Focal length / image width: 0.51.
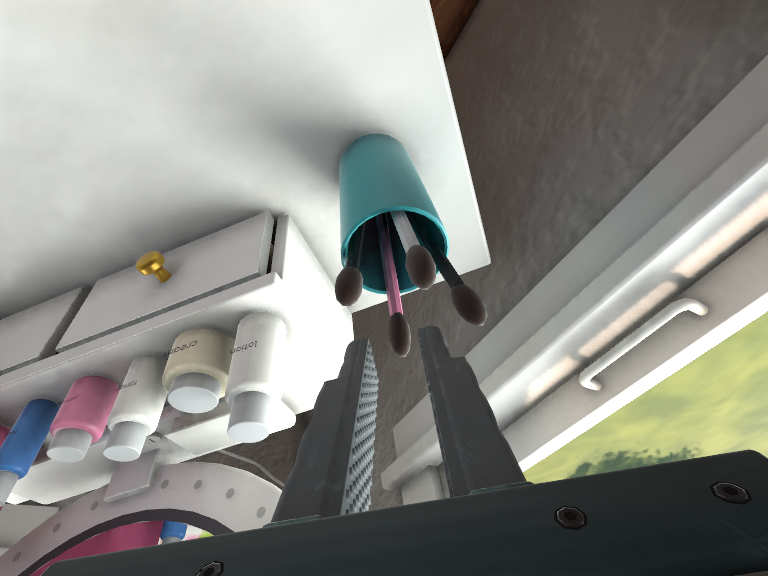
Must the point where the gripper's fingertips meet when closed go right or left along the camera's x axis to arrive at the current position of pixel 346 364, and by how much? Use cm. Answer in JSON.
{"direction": "left", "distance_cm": 2.3}

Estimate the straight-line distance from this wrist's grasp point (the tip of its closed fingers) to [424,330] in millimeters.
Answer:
20

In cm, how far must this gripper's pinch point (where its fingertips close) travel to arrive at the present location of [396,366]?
55.6

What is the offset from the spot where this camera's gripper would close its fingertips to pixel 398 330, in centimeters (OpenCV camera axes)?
(0.2, -0.8, 4.6)

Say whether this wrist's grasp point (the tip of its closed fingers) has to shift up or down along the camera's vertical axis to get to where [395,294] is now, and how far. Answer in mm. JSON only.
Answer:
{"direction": "up", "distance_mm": 29}

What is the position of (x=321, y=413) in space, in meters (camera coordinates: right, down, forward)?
(-0.021, 0.042, 0.135)

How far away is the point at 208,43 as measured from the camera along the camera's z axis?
0.924 ft

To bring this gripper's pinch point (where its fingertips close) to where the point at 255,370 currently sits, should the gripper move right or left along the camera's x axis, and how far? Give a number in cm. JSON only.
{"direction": "left", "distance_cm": 9.1}

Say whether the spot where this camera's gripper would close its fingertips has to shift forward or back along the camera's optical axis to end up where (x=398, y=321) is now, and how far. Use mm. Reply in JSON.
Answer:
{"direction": "forward", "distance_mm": 50}

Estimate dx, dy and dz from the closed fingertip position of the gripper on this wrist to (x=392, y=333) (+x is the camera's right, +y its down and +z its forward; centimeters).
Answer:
(-0.2, -0.5, 4.7)

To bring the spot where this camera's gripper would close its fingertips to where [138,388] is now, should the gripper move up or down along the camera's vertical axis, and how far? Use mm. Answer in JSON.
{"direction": "down", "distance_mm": 40}

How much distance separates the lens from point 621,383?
0.40 m

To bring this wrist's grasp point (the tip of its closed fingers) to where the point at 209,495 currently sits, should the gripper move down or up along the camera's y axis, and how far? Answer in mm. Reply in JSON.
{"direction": "down", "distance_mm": 138}

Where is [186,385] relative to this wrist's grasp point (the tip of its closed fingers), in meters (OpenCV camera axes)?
(-0.142, 0.033, 0.071)

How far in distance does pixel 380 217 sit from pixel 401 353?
0.404ft

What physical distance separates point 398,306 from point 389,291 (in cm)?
1.4

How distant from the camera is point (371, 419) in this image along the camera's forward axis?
158mm

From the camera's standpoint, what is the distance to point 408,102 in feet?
1.06

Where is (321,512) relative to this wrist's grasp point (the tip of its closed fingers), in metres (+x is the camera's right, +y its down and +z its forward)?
(-0.021, 0.016, -0.116)
